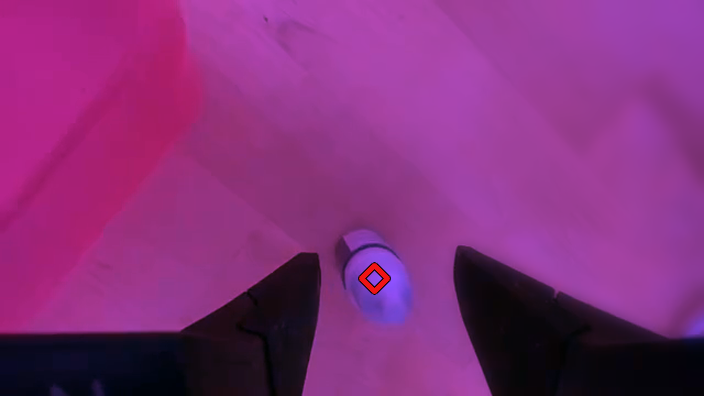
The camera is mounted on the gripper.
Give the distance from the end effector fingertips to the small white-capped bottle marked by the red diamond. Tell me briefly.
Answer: Around 0.3 inches, I'd say.
